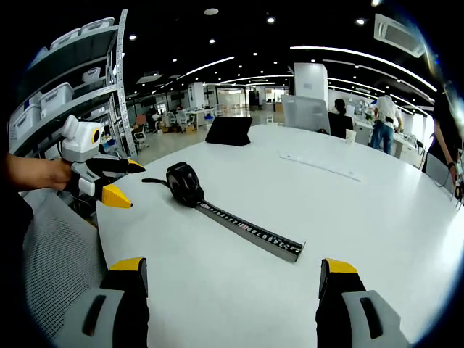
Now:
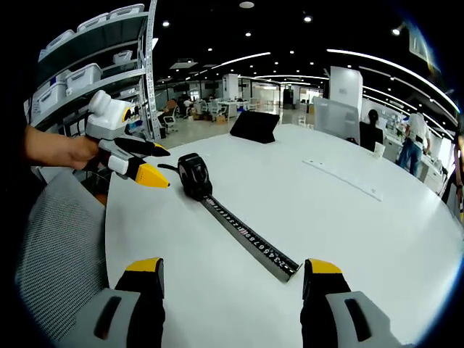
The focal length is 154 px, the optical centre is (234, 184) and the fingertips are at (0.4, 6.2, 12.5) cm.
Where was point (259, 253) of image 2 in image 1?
[264, 242]
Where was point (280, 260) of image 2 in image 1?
[284, 244]
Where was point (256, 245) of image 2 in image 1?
[259, 236]
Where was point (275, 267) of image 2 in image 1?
[280, 251]
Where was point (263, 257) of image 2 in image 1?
[268, 245]
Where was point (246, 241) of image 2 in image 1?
[248, 234]
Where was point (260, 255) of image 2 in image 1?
[265, 243]
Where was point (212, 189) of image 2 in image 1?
[203, 194]
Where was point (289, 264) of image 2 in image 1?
[293, 245]
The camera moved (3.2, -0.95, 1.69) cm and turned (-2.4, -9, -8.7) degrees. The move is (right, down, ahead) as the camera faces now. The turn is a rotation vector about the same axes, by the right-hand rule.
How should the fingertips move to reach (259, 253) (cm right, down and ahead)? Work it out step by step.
Match in image 1: (264, 242)
Lens distortion: small
Corrected for the turn = (264, 242) rotated by (2.4, 9, 8.7) degrees = (280, 243)
Shift in x = 280 − 259 = 21 px
Pixels from centre = 280 − 234 = 46 px
Depth = (focal length × move right − pixels from centre × move ahead) / shift = (154 × 3.2 − 46 × 1.69) / 21 = (492.8 − 77.74) / 21 = 415.06 / 21 = 19.8 cm
Right of the camera ≈ 3.5 cm
Down from the camera ≈ 9.7 cm
Offset = (right, down, depth) − fingertips = (3.5, 9.7, 19.8) − (0.4, 6.2, 12.5) = (3.1, 3.5, 7.3) cm
Between the fingers? no
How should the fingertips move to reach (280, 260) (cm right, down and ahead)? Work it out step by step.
Match in image 1: (284, 244)
Lens distortion: large, but it has little effect on this depth
Corrected for the turn = (284, 244) rotated by (2.4, 9, 8.7) degrees = (301, 249)
Shift in x = 301 − 280 = 21 px
Pixels from centre = 301 − 234 = 67 px
Depth = (focal length × move right − pixels from centre × move ahead) / shift = (154 × 3.2 − 67 × 1.69) / 21 = (492.8 − 113.23) / 21 = 379.57 / 21 = 18.1 cm
Right of the camera ≈ 6.1 cm
Down from the camera ≈ 10.2 cm
Offset = (right, down, depth) − fingertips = (6.1, 10.2, 18.1) − (0.4, 6.2, 12.5) = (5.7, 4.0, 5.6) cm
Between the fingers? no
